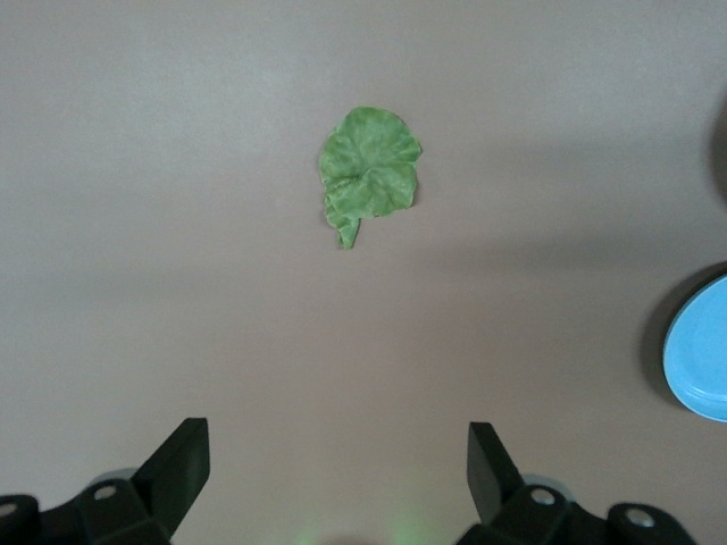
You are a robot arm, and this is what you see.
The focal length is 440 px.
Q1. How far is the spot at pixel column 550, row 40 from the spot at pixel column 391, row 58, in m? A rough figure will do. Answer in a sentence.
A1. A straight line from the spot at pixel column 550, row 40 to the spot at pixel column 391, row 58 would be 0.15 meters long.

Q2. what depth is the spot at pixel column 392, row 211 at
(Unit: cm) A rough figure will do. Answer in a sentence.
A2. The z-distance from the camera to the spot at pixel column 392, row 211 is 48 centimeters.

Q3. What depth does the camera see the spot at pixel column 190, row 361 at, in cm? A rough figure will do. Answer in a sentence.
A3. The estimated depth of the spot at pixel column 190, row 361 from the camera is 56 centimeters.

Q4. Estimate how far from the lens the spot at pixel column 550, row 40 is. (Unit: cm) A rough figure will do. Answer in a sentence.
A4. The range from the camera to the spot at pixel column 550, row 40 is 42 centimeters.

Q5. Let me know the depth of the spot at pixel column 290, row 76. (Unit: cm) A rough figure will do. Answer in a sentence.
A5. The spot at pixel column 290, row 76 appears at a camera distance of 44 centimeters.

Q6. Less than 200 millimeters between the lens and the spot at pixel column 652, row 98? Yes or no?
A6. No.

